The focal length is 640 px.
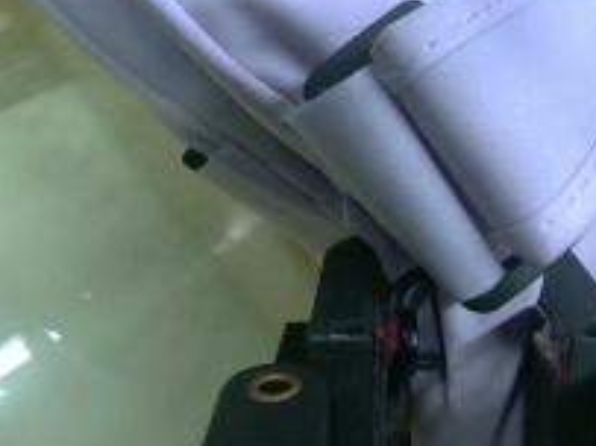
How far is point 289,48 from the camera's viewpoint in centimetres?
9.4

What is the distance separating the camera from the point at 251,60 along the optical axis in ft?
0.310

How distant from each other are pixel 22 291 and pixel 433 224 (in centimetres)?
20.0

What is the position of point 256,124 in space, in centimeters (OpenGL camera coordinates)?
(-0.6, 1.5, -10.2)

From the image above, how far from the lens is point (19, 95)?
279 millimetres

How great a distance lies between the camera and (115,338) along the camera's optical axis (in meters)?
0.235

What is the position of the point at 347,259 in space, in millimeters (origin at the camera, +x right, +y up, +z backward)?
(8, -6, -96)

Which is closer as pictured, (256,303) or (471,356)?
(471,356)

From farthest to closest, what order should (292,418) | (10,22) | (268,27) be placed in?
(10,22) → (268,27) → (292,418)

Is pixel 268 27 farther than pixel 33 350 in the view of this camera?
No

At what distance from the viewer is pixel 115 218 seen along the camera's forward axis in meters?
0.257

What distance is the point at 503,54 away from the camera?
0.244 feet

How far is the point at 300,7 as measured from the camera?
9.2 cm

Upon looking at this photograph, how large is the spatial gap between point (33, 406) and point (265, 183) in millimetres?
154

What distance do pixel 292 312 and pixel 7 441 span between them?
4.08 inches

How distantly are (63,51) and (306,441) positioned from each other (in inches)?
10.48

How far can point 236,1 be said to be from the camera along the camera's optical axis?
0.093 metres

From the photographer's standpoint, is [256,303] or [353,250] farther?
[256,303]

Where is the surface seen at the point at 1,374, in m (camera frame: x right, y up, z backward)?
(-0.099, -0.051, -0.226)

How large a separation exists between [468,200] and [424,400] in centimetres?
2.9

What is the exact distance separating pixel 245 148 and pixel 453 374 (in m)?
0.050

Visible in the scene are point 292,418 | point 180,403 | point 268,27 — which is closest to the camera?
point 292,418

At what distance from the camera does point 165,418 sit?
224mm
